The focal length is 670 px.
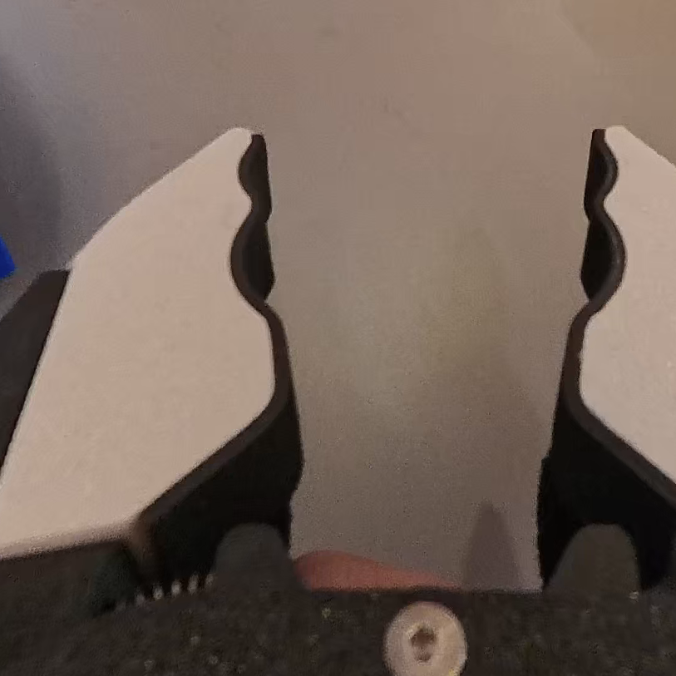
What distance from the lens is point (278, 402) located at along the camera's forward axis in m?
0.077

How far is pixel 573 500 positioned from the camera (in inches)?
3.11

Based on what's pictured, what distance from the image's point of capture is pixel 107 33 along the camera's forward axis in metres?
0.278

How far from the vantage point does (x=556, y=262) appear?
24.0 centimetres

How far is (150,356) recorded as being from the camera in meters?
0.083

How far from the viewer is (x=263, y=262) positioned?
0.107 m

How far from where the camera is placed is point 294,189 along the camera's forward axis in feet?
0.818

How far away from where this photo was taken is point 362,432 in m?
0.216

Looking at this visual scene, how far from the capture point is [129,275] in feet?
0.307
